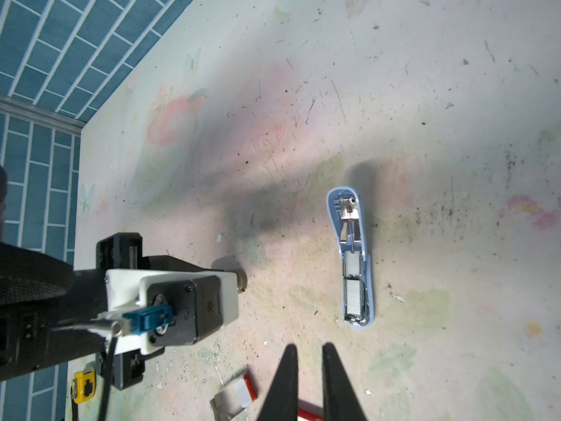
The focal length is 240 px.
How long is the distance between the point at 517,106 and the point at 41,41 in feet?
2.605

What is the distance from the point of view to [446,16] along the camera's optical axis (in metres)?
0.185

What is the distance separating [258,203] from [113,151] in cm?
47.5

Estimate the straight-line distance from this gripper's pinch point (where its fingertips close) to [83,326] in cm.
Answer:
11.0

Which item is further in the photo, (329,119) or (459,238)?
(329,119)

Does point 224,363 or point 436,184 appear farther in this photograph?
point 224,363

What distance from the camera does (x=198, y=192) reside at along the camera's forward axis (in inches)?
14.40

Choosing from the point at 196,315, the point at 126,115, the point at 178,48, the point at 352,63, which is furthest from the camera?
the point at 126,115

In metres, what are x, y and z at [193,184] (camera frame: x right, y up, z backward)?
(-0.128, 0.036, -0.376)

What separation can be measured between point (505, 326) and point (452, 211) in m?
0.077

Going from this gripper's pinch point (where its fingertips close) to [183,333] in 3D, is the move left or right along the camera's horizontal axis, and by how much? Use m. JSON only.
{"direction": "left", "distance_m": 0.058}

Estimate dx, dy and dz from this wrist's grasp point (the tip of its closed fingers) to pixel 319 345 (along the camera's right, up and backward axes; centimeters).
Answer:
(2.8, -6.4, -12.4)

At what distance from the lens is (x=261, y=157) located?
0.968 ft

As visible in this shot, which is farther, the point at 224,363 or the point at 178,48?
the point at 178,48

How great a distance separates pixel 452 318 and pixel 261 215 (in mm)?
203

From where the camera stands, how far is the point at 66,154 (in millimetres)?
761

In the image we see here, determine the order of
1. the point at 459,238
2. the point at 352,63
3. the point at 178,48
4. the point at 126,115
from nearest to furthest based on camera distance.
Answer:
the point at 459,238 → the point at 352,63 → the point at 178,48 → the point at 126,115

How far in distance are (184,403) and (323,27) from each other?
1.544 feet

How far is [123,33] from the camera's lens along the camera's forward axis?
0.540 metres

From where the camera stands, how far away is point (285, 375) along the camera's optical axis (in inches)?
2.94

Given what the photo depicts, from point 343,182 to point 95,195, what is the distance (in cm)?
63.7

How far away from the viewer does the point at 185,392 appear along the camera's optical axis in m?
0.328

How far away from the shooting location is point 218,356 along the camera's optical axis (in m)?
0.298

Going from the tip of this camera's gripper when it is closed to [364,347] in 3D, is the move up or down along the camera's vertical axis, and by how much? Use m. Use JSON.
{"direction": "down", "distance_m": 0.054}

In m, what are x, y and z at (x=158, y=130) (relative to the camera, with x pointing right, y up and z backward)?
(-0.219, 0.135, -0.467)

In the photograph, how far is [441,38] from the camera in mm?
185

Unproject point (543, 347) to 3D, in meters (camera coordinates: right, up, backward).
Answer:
(0.161, -0.078, -0.125)
